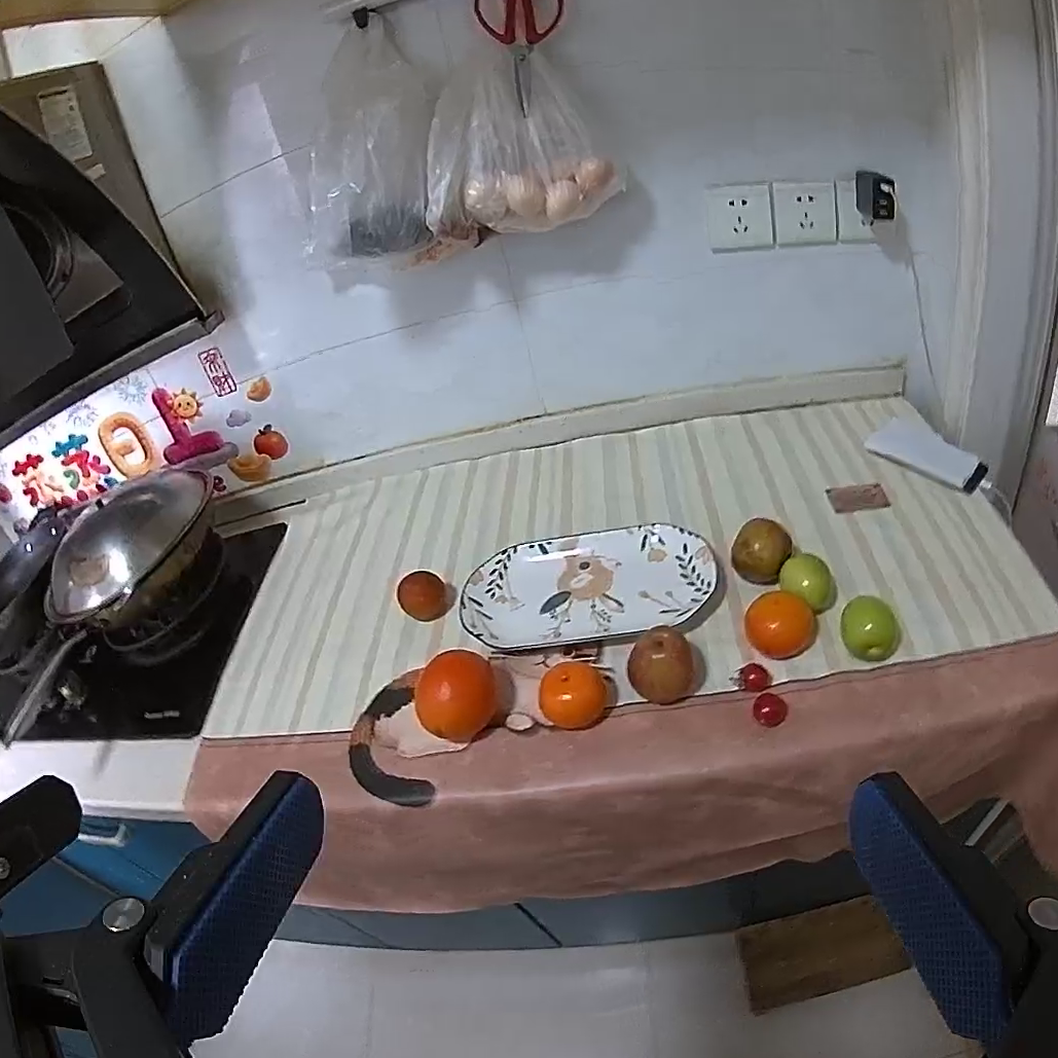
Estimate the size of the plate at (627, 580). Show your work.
Physical size ~ 27.9 cm
Opposite edges: (460, 607), (718, 567)
Apparent size = sqrt((718 - 460)**2 + (607 - 567)**2) = 261 px
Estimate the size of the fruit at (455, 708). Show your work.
Physical size ~ 8.4 cm
Opposite edges: (455, 649), (455, 740)
Apparent size = 740 - 649 = 91 px
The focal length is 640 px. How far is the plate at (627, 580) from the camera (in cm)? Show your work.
Depth = focal length * physical size / apparent size = 640 * 27.9 / 261 = 68.4 cm
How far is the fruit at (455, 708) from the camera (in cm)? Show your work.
Depth = focal length * physical size / apparent size = 640 * 8.4 / 91 = 59.1 cm
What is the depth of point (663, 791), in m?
0.528
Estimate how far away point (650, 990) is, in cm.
102.4
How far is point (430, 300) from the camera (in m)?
0.766
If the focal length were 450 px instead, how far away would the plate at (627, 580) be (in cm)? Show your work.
Depth = focal length * physical size / apparent size = 450 * 27.9 / 261 = 48.1 cm
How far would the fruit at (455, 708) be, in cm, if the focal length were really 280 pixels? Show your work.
Depth = focal length * physical size / apparent size = 280 * 8.4 / 91 = 25.8 cm
